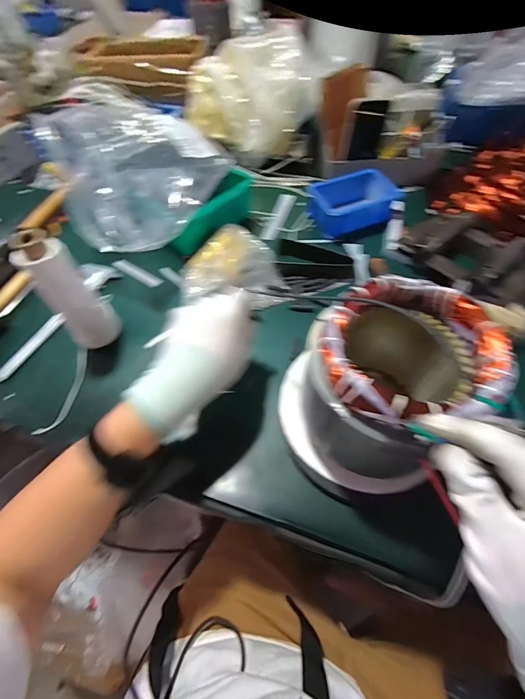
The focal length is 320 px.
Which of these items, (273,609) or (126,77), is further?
(126,77)

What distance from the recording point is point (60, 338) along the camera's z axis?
470 mm

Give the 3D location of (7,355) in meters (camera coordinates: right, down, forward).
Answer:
(-0.367, 0.009, 0.456)

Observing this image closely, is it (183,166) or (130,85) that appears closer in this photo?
(183,166)

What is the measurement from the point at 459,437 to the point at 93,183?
1.995 feet

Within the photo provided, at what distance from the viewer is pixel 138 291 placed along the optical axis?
52.0cm

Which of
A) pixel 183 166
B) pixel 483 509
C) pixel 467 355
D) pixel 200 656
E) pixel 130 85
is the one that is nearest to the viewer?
pixel 483 509

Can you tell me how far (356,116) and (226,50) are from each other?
0.285m

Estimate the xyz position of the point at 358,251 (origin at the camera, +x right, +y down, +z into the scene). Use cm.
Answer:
(17.0, -17.5, 56.4)

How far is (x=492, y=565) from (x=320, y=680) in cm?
31.0

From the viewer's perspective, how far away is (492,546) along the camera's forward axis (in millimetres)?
166

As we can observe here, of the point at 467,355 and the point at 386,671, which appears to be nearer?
the point at 467,355

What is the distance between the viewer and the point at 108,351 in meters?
0.469

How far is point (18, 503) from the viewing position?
10.74 inches

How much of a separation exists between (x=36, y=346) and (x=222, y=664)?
47.7 centimetres

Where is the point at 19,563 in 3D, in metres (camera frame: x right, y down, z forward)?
(-0.193, 0.170, 0.251)

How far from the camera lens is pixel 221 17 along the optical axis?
1.063 meters

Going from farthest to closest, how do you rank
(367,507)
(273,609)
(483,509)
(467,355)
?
(273,609) → (367,507) → (467,355) → (483,509)

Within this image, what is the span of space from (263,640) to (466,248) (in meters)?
0.643

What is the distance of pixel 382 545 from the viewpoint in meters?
0.325

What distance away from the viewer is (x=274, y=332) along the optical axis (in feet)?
1.562

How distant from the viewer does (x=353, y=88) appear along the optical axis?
0.581 metres

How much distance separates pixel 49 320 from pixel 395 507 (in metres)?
0.535
